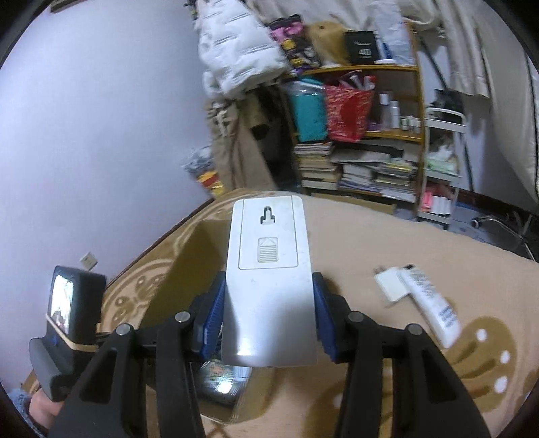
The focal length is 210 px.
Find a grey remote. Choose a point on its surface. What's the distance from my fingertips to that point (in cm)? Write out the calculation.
Where the fingertips would meet: pixel (269, 281), depth: about 12.9 cm
Grey remote: pixel (269, 269), depth: about 11.0 cm
Ahead = object depth - fingertip depth = 11.0 - 12.9 = -1.9 cm
Right of the fingertips: about 0.0 cm
Down from the fingertips: about -1.2 cm
Straight-line distance = sqrt(ahead^2 + right^2 + down^2) = sqrt((-1.9)^2 + 0.0^2 + (-1.2)^2) = 2.2 cm
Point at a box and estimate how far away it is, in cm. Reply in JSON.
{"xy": [195, 266], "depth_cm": 29.4}
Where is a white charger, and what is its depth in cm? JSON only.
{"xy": [391, 285], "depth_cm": 24.9}
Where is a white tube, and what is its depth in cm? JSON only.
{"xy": [432, 305], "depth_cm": 19.8}
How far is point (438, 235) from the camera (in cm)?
30.7
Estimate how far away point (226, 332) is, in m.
0.097
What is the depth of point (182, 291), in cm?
26.3
